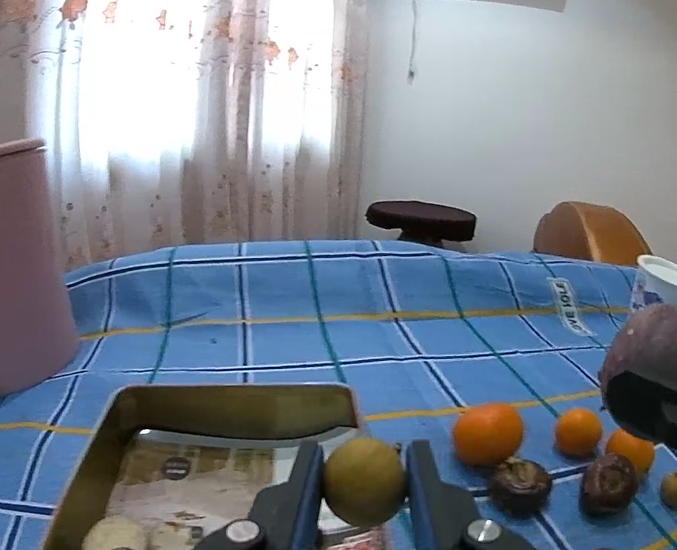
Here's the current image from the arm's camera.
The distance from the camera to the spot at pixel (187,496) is 0.19 m.
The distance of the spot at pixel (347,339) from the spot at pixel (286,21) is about 1.74 m.
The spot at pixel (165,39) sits 1.06 m from the camera.
